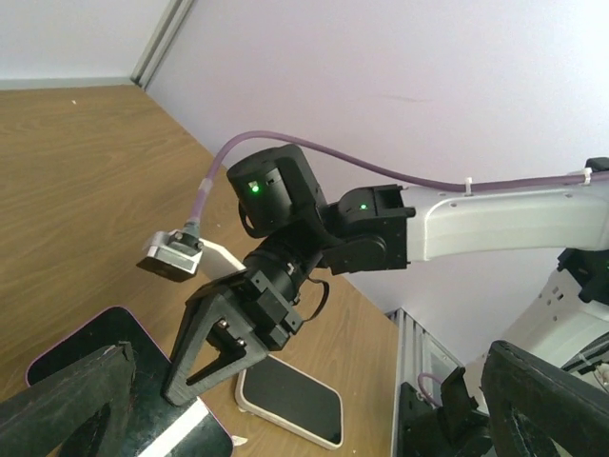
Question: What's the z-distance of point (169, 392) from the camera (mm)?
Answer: Around 257 mm

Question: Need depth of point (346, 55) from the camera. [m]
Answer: Around 0.645 m

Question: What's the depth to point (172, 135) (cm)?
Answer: Around 66.6 cm

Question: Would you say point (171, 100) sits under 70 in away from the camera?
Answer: Yes

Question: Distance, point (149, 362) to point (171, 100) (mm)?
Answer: Around 631 mm

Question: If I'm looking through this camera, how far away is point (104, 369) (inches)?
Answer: Around 3.2 in

